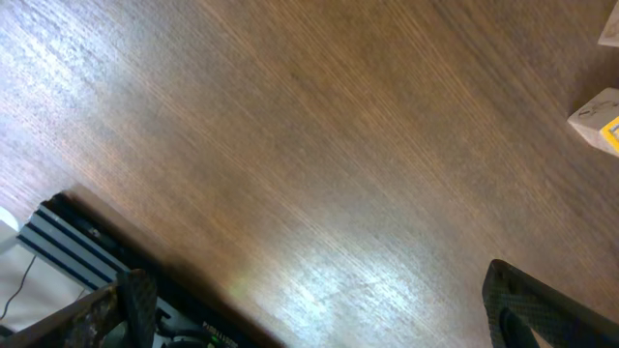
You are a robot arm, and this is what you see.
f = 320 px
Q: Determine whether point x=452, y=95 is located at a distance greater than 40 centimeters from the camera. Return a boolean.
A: false
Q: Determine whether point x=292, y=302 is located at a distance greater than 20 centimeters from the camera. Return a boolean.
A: true
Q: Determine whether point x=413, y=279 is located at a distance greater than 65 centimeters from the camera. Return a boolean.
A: false
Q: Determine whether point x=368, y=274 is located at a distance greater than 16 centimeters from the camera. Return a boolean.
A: true
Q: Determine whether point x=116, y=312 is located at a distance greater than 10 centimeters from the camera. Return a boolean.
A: false
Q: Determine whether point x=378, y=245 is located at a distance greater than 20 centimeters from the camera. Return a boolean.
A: true
